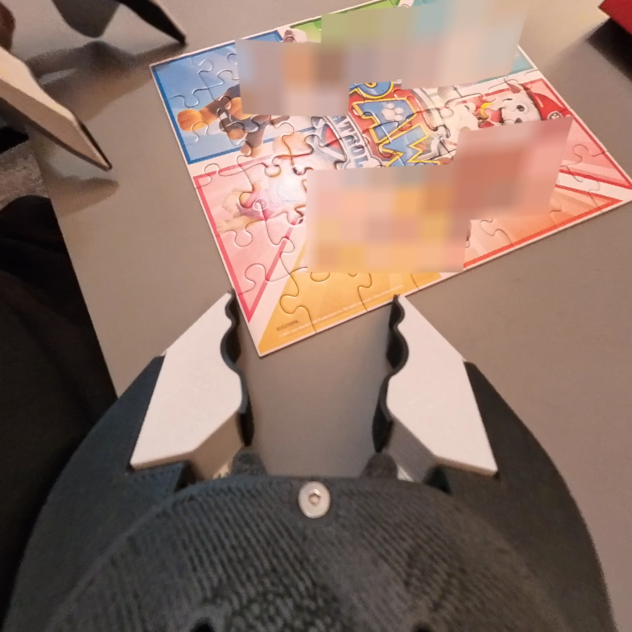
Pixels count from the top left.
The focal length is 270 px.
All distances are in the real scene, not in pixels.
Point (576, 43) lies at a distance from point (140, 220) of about 349 mm.
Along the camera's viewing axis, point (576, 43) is 206 mm out.
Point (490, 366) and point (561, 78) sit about 228 mm from each other.
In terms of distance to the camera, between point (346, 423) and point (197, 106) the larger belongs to point (197, 106).
